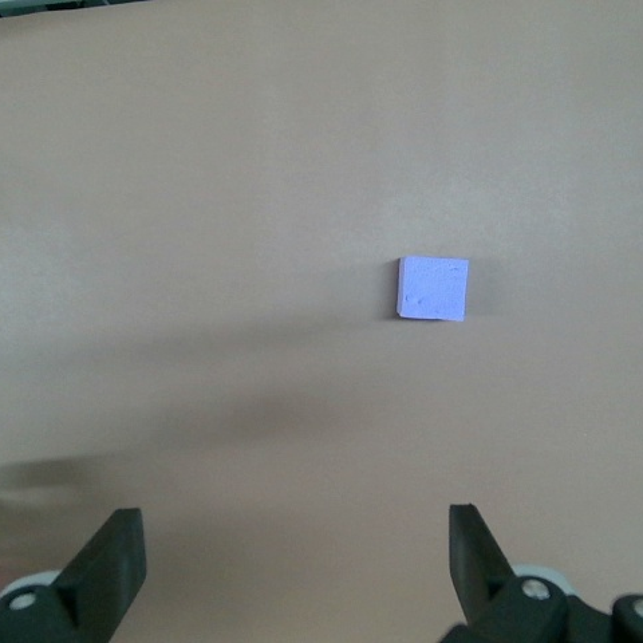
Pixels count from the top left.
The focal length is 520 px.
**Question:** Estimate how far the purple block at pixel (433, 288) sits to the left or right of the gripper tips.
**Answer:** Something like 10.9 cm to the right.

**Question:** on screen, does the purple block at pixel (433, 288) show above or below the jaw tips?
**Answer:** In the shot, the purple block at pixel (433, 288) is above the jaw tips.

